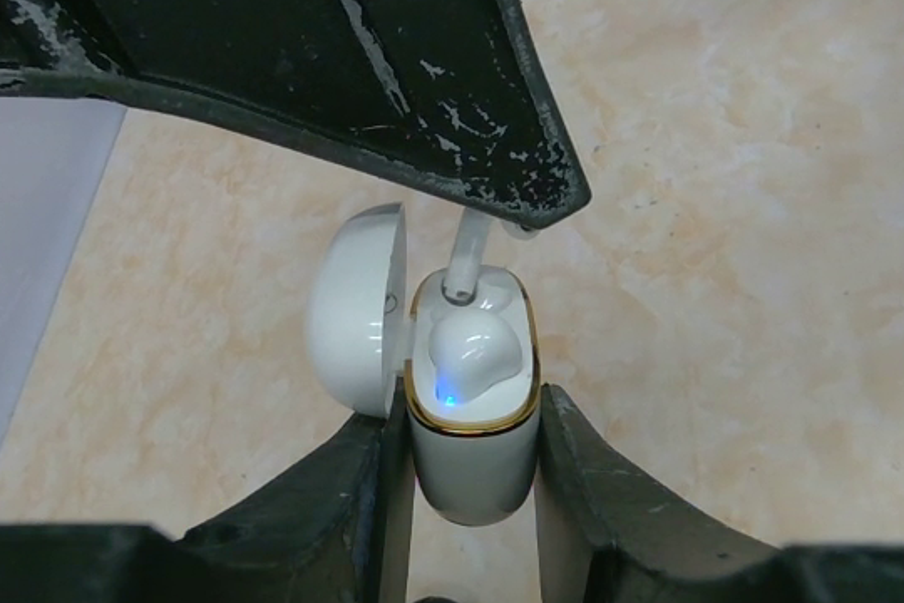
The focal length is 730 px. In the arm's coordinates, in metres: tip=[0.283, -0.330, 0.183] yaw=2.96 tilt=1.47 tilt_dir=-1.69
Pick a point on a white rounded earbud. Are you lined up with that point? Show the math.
White rounded earbud: pixel (477, 352)
Where the gripper would land if lowered straight down: (472, 403)
Gap right in the picture ≈ 0.018 m
Gap up in the picture ≈ -0.009 m (measured parallel to the ground, though from here the point appears above the landing spot)
Picture right, in the arm's axes = (cos(yaw), sin(yaw)) = (cos(2.96), sin(2.96)) = (-0.984, 0.181)
Picture up, in the arm's axes = (-sin(yaw), cos(yaw)) = (-0.181, -0.984)
Move = gap right × picture right + gap up × picture up = 0.018 × (-0.984, 0.181) + (-0.009) × (-0.181, -0.984) = (-0.016, 0.012) m
New position = tip + move = (0.283, -0.330) + (-0.016, 0.012) = (0.267, -0.318) m
Distance to move = √((-0.016)² + 0.012²) = 0.02000 m
Lined up (within 0.02 m)? 0.02000 ≥ 0.02, so no
